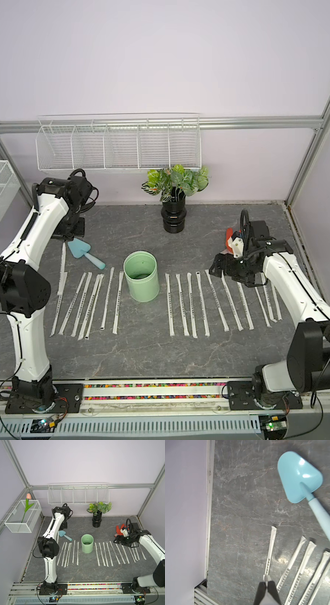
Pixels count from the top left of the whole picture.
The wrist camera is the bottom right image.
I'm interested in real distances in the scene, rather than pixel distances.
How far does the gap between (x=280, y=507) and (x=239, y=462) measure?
147mm

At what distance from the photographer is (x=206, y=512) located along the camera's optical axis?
437 millimetres

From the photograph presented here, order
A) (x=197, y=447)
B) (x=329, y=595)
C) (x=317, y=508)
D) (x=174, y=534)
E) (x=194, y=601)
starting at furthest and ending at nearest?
(x=194, y=601) > (x=174, y=534) > (x=197, y=447) > (x=329, y=595) > (x=317, y=508)

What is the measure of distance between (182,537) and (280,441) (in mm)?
380

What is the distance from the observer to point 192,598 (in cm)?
52.5

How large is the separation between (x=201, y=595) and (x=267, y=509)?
0.46m

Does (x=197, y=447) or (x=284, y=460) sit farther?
(x=197, y=447)

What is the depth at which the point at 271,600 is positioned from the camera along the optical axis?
70 millimetres

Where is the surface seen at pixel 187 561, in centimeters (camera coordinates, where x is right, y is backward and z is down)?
(-21.0, -44.3, 13.1)

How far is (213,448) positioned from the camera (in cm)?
32.4

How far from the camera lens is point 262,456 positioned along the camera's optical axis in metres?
0.26

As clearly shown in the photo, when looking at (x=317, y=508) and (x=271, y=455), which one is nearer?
(x=317, y=508)

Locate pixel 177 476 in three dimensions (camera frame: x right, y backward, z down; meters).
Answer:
(-0.180, -0.334, -0.114)

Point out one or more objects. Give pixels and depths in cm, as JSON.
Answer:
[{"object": "blue trowel", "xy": [300, 478], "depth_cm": 21.5}, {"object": "wrapped straw", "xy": [271, 546], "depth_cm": 28.4}]

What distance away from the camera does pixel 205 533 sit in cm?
46.4

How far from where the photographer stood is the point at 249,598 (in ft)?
1.20

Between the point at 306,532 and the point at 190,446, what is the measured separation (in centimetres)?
36.4

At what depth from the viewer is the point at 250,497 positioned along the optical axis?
294 millimetres
